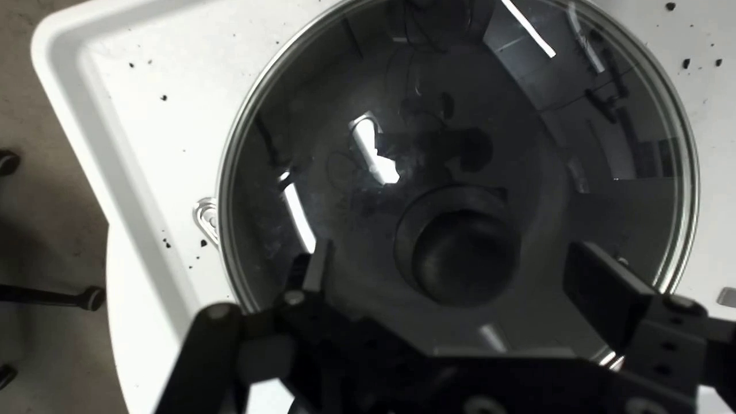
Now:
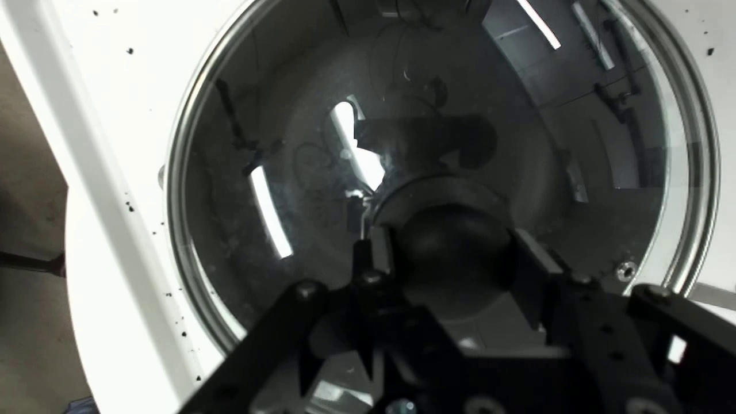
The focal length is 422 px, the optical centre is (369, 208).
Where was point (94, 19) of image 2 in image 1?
[131, 71]
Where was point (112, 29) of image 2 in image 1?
[147, 82]
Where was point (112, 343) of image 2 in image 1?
[152, 375]
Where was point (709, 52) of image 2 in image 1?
[718, 62]
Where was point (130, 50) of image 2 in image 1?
[164, 97]
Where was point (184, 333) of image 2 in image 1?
hidden
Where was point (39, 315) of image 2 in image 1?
[68, 349]
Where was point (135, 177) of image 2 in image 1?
[172, 215]
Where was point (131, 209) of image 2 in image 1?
[168, 245]
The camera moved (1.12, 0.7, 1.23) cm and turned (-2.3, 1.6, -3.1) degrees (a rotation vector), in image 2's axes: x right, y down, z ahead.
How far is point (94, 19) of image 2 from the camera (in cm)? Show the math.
In image 1: (131, 71)
Lens distortion: small
Corrected for the turn = (131, 71) rotated by (2.3, -1.6, 3.1) degrees = (120, 36)
Shift in x = 120 − 94 = 26 px
Pixels from centre = 120 − 369 = -249 px
Depth = (focal length × move right − pixels from centre × move ahead) ÷ shift = (422 × 1.12 − (-249) × 1.23) ÷ 26 = (472.64 − (-306.27)) ÷ 26 = 778.91 ÷ 26 = 30.0 cm
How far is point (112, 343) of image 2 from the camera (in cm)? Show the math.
In image 1: (152, 375)
Lens distortion: small
Corrected for the turn = (152, 375) rotated by (2.3, -1.6, 3.1) degrees = (132, 346)
Shift in x = 132 − 112 = 20 px
Pixels from centre = 132 − 369 = -237 px
Depth = (focal length × move right − pixels from centre × move ahead) ÷ shift = (422 × 1.12 − (-237) × 1.23) ÷ 20 = (472.64 − (-291.51)) ÷ 20 = 764.15 ÷ 20 = 38.2 cm
